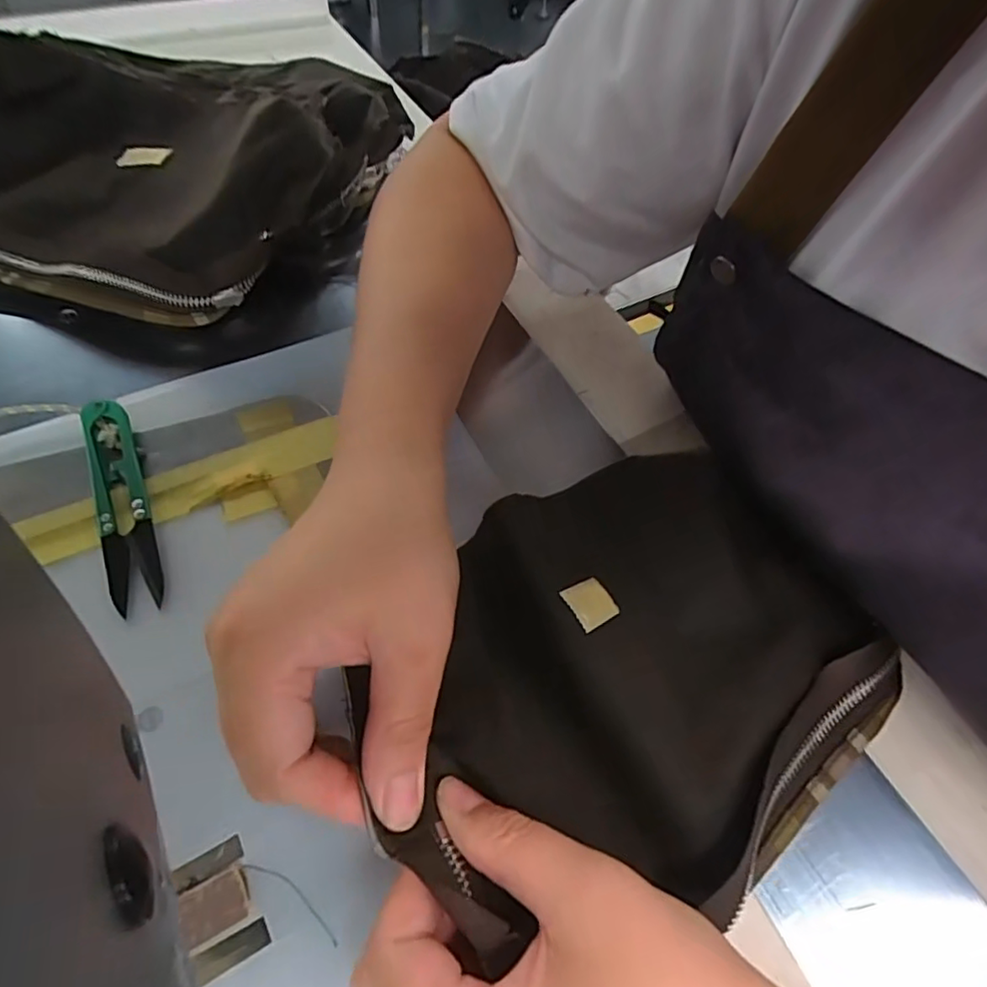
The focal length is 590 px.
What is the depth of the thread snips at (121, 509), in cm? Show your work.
Endpoints: (86, 403), (126, 618)
Physical span: about 9.5 cm
Span in pixels = sqrt((126 - 86)^2 + (618 - 403)^2) = 219 px
Depth = focal length * physical span / span in pixels = 590 * 9.5 / 219 = 25.6 cm
